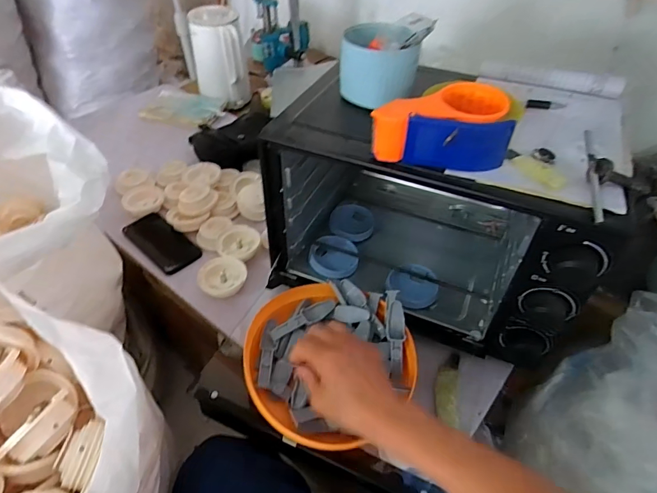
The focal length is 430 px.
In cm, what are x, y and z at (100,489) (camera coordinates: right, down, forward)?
(-19.7, 21.0, 36.9)

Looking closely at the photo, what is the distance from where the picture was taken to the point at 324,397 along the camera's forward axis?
40.1 centimetres

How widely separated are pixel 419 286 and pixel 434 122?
331 millimetres

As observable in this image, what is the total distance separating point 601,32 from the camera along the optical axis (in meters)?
0.964

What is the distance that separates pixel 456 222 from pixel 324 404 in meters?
0.553

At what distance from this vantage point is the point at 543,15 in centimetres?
104.9

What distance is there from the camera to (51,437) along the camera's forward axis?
41.9cm

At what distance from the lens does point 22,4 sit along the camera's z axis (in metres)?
1.406

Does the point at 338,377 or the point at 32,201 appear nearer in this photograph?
the point at 338,377

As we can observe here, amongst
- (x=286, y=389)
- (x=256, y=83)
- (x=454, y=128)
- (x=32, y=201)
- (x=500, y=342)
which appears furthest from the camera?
(x=256, y=83)

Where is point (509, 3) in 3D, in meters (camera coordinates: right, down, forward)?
(0.475, -0.635, 1.117)

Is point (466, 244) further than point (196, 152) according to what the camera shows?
No

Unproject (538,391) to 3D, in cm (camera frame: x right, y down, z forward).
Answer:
(32.5, 22.4, 66.0)

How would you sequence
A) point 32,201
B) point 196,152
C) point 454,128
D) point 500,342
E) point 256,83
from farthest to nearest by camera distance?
1. point 256,83
2. point 196,152
3. point 32,201
4. point 500,342
5. point 454,128

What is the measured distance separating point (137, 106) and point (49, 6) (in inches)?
22.54

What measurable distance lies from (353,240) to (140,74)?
1.280 m

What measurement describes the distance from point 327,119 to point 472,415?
1.454 feet

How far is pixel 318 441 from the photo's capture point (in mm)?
479

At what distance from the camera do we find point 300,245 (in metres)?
0.734

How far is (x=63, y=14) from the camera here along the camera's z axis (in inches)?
55.02

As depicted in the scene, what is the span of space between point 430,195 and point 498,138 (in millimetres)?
410

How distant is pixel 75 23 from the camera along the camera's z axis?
1.418 meters

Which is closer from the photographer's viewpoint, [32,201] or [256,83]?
[32,201]
